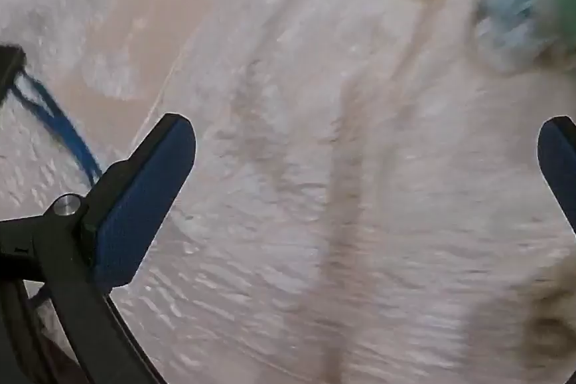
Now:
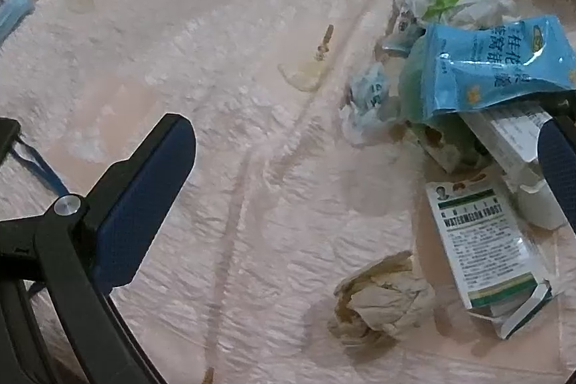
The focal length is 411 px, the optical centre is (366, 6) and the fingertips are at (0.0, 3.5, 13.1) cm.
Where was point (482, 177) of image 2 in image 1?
out of view
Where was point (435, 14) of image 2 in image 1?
out of view
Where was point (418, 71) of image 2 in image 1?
out of view
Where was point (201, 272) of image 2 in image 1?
[298, 269]
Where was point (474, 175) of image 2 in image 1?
out of view
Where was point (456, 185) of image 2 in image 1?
out of view
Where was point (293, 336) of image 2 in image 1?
[448, 356]
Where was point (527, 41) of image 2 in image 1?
out of view
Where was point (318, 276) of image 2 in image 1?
[477, 266]
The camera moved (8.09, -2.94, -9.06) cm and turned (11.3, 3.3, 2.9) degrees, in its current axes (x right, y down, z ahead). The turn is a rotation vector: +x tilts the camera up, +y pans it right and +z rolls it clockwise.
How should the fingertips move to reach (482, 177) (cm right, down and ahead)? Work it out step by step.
Match in image 1: out of view, so can't triangulate
Estimated depth ≈ 26.7 cm
Right of the camera ≈ 8.3 cm
Down from the camera ≈ 12.2 cm
Offset = (right, down, depth) − fingertips = (8.3, 12.2, 26.7) − (0.0, 3.5, 13.1) = (8.3, 8.7, 13.6) cm
Would the fingertips close on that exact spot? no
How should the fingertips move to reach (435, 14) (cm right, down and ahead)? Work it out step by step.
Match in image 1: out of view, so can't triangulate
Estimated depth ≈ 38.4 cm
Right of the camera = (x − centre x) × depth ÷ focal length = (435 − 366) × 38.4 ÷ 411 = 6.4 cm
Down from the camera = (y − centre y) × depth ÷ focal length = (14 − 6) × 38.4 ÷ 411 = 0.7 cm
Offset = (right, down, depth) − fingertips = (6.4, 0.7, 38.4) − (0.0, 3.5, 13.1) = (6.4, -2.8, 25.3) cm
Would the fingertips close on that exact spot? no
